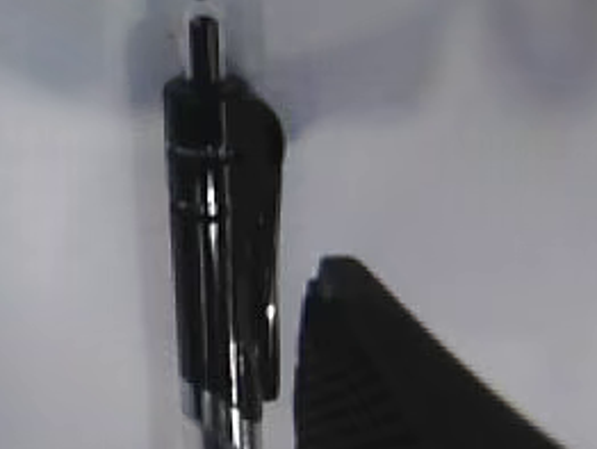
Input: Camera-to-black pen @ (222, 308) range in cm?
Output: around 15.6 centimeters
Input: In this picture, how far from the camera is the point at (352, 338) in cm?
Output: around 10.1 centimeters
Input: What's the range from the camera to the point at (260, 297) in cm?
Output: around 15.8 centimeters
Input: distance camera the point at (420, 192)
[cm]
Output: around 16.4 centimeters
